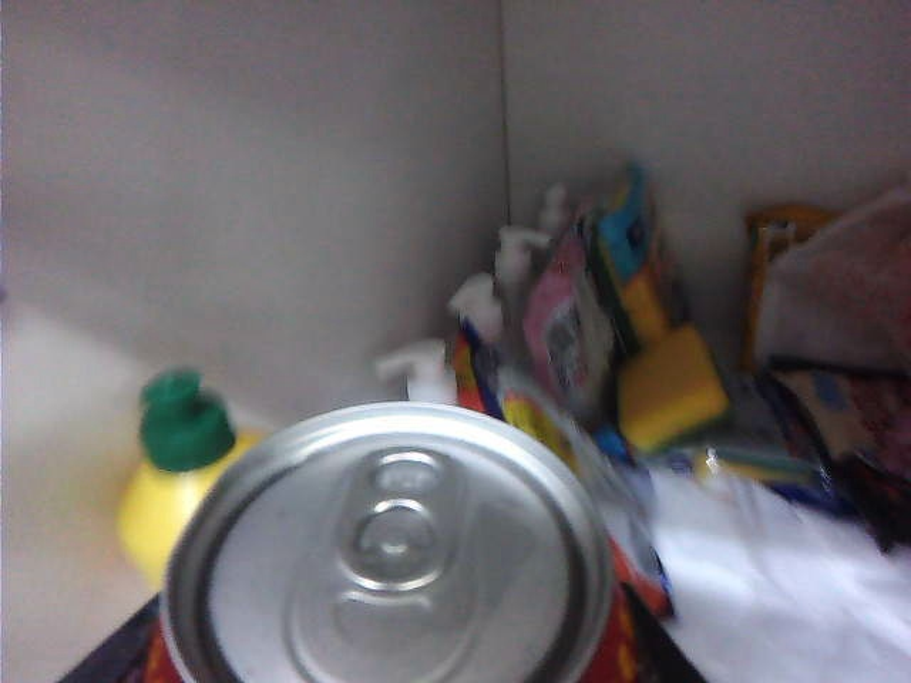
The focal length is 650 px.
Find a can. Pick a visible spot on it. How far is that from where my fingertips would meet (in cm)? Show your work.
Where the fingertips would meet: at (403, 591), depth: about 9.6 cm
Can: at (390, 541), depth: about 8.7 cm
Ahead = object depth - fingertip depth = 8.7 - 9.6 = -0.9 cm
Right of the fingertips: about -0.1 cm
Down from the fingertips: about -1.0 cm
Total distance = sqrt(ahead^2 + right^2 + down^2) = sqrt((-0.9)^2 + (-0.1)^2 + (-1.0)^2) = 1.3 cm
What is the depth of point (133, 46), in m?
0.215
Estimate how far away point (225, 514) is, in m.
0.089
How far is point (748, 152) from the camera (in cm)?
56.8
